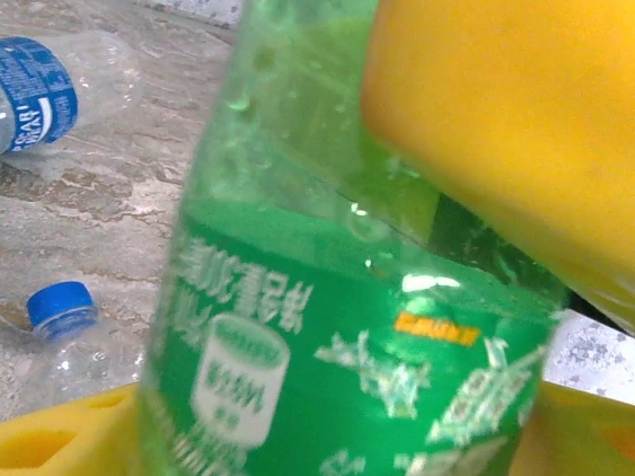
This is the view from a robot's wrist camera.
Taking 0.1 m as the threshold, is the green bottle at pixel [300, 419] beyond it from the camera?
No

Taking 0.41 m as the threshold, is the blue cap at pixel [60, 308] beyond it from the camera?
No

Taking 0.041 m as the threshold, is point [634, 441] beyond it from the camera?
Yes

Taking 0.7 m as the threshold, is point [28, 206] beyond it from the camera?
No

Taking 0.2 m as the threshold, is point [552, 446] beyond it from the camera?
No

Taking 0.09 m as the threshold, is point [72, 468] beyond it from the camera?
No

